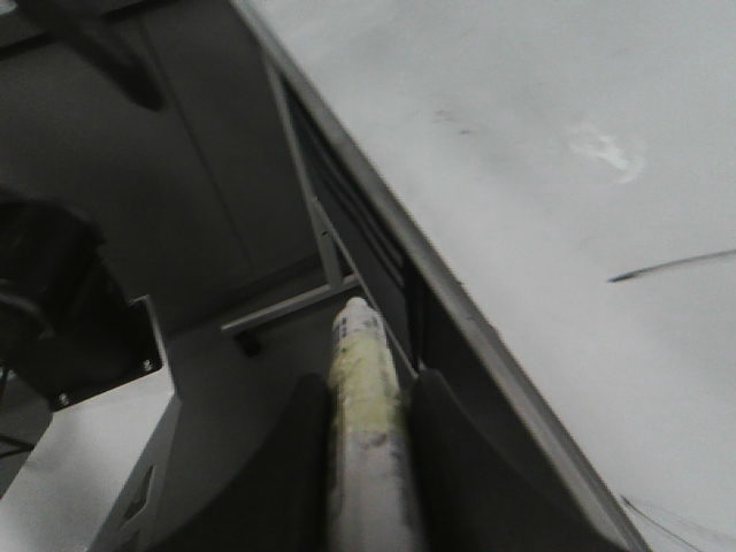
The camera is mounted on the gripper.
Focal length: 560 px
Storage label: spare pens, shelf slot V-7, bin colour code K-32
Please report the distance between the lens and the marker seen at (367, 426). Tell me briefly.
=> 9.1 centimeters, roughly.
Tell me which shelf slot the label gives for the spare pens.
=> The spare pens go in shelf slot V-7.
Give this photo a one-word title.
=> Whiteboard
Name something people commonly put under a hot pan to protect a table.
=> A trivet
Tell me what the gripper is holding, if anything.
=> The gripper is holding a marker.
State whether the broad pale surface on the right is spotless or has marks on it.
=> Marked with dark strokes
